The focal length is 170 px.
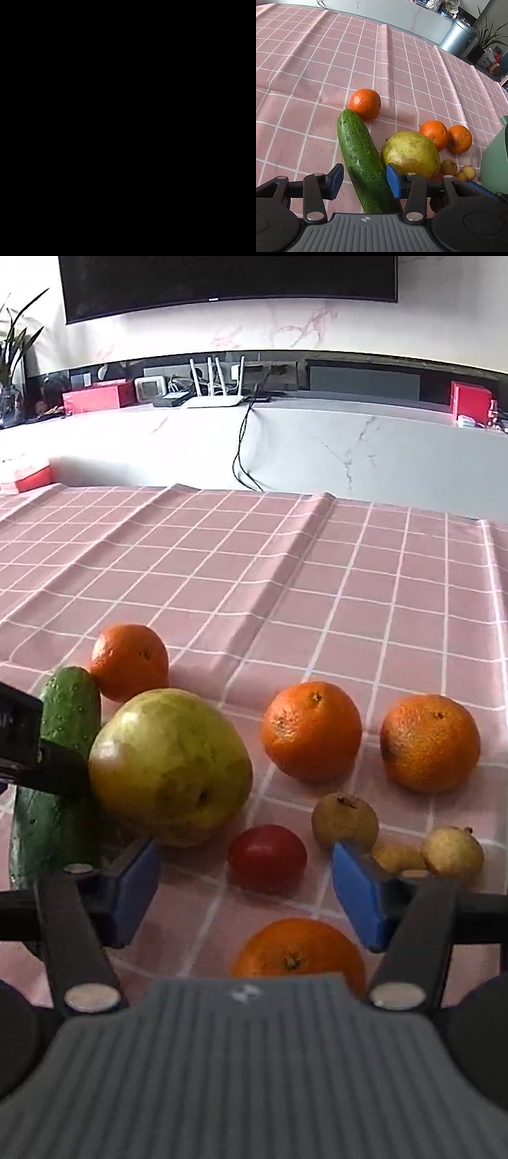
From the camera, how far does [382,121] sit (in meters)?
0.24

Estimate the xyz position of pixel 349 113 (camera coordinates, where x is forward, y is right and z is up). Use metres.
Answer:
(0.185, -0.036, 0.014)

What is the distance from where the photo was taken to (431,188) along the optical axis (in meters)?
0.09

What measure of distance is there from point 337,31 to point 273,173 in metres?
0.32

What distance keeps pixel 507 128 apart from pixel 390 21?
152.6 centimetres

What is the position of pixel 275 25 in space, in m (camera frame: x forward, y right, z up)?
(0.276, -0.233, 0.231)

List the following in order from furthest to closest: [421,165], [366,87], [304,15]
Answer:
[304,15], [366,87], [421,165]

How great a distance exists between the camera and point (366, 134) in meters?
0.18

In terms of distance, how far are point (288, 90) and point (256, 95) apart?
48mm

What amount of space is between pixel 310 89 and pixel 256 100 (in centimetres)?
7.9

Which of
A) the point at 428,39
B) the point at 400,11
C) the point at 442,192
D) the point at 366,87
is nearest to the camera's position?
the point at 442,192

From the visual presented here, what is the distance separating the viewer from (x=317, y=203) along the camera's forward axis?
0.220 feet

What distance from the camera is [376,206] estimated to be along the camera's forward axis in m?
0.14

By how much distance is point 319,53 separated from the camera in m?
0.27

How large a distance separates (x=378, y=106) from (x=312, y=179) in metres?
0.14

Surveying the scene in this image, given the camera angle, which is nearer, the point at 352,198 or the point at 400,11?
the point at 352,198

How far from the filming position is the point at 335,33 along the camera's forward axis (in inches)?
12.74

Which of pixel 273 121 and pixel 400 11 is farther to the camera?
pixel 400 11

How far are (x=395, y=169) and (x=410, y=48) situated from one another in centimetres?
36.3

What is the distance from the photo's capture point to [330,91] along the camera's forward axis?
232mm

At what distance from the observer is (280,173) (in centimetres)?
15.1

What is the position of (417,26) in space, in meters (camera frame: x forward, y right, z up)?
(1.424, 0.364, 0.970)

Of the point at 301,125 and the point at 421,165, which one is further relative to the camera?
the point at 301,125
